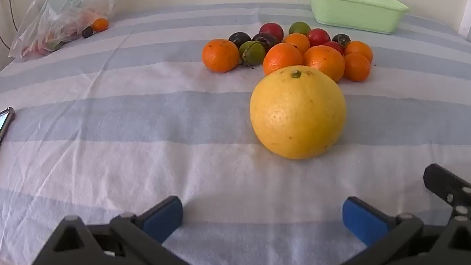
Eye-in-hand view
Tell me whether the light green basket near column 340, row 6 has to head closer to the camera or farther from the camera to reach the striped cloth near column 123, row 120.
closer
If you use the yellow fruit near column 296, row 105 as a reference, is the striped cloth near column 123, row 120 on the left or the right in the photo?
left
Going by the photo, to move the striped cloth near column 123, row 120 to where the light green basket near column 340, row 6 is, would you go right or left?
right
